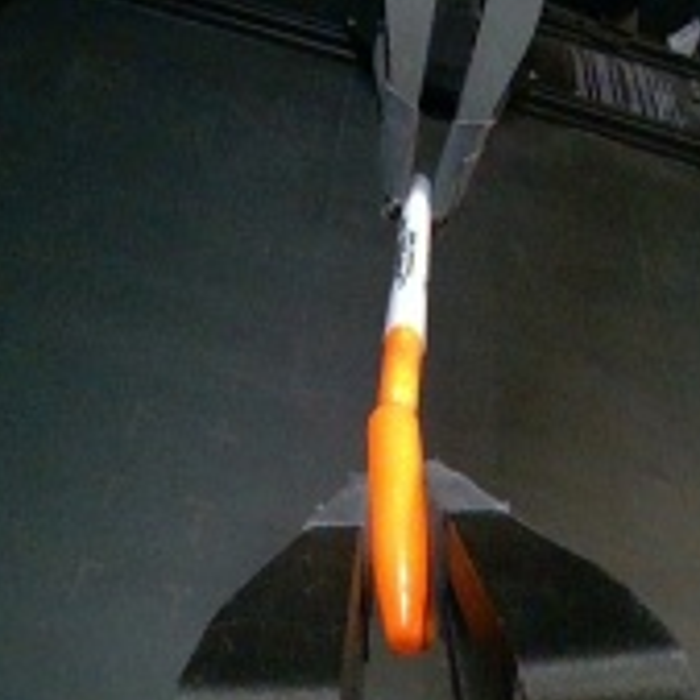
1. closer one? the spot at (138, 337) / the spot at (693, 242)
The spot at (138, 337)
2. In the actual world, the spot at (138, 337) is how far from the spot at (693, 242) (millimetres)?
501 millimetres
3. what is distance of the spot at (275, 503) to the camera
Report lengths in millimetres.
378 millimetres
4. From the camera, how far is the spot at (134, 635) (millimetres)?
323 millimetres
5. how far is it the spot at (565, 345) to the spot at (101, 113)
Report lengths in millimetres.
412 millimetres
